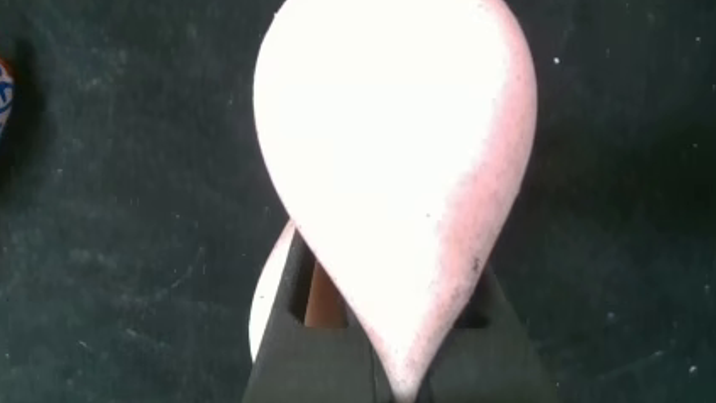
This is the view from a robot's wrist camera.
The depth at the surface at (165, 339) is 16.0 cm.
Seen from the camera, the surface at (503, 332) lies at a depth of 8.4 cm.
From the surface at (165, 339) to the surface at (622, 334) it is 12.7 cm.
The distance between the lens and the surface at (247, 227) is 14.3 cm.
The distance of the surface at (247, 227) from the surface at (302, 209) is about 5.7 cm.
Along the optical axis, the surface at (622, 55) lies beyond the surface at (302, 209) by 3.1 cm.
